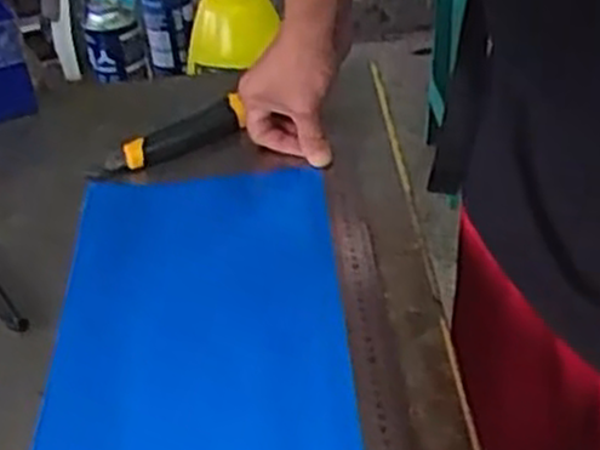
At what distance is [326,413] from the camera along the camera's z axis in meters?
0.569

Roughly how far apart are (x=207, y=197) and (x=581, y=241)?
0.348 m

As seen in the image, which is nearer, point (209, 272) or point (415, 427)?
point (415, 427)

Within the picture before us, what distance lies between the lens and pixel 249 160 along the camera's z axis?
860 millimetres

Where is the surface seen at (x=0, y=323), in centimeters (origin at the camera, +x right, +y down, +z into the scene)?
(-20.6, 6.8, 67.0)

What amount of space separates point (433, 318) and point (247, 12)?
0.595 meters

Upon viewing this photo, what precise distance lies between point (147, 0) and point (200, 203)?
0.540 meters

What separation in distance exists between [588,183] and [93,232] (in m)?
0.377

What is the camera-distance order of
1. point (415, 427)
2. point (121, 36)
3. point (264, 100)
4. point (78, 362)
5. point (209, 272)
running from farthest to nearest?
1. point (121, 36)
2. point (264, 100)
3. point (209, 272)
4. point (78, 362)
5. point (415, 427)

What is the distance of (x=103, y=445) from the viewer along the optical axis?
22.38 inches

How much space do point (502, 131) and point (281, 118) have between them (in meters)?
0.254

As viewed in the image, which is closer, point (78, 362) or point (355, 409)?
point (355, 409)

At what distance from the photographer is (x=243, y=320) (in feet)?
2.162

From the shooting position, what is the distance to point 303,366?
0.608 m

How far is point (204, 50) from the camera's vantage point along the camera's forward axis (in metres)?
1.138

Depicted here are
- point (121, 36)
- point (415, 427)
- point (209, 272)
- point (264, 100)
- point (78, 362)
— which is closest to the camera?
point (415, 427)

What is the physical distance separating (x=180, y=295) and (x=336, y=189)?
15.7cm

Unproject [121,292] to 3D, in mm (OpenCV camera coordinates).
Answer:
(-127, 49, 693)

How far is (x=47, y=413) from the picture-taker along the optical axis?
0.581 meters

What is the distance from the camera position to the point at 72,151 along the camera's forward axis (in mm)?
924

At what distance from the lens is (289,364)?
2.014 ft

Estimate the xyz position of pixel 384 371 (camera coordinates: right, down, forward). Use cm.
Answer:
(5.2, 9.0, 59.1)
